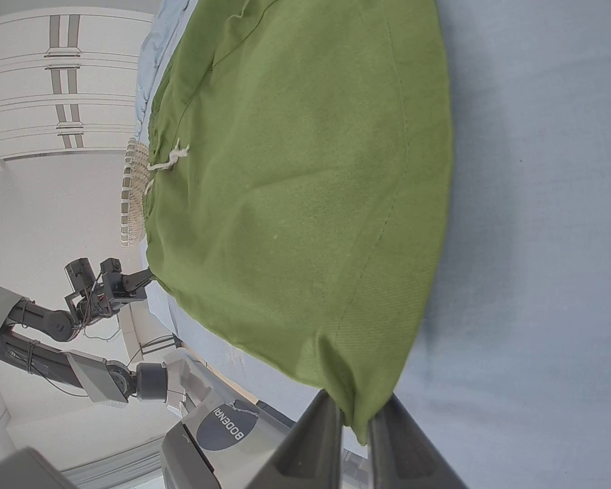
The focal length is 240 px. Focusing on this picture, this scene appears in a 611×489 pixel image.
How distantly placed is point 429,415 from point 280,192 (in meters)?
0.142

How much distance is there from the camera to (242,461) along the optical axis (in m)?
0.162

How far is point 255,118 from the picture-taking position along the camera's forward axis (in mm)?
147

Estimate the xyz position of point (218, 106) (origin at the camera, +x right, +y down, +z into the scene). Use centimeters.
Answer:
(-8.4, -12.8, 20.3)

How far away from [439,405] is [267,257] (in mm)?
126

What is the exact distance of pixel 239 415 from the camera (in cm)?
22.5

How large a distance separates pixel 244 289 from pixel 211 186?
0.097 metres

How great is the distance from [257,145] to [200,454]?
28.4cm

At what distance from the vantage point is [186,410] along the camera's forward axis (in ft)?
1.229

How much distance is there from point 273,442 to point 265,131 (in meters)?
0.255

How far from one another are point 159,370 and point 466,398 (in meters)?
0.550

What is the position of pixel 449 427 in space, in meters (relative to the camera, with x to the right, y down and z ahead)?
(0.068, 0.090, 0.081)

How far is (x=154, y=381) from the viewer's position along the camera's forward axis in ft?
1.333

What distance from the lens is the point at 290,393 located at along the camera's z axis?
0.169 meters

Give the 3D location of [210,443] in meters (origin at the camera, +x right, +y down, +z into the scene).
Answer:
(-0.108, 0.199, 0.191)

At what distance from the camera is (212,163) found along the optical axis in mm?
194

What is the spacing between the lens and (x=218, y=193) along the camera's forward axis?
188 millimetres

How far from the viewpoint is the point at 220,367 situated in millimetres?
275
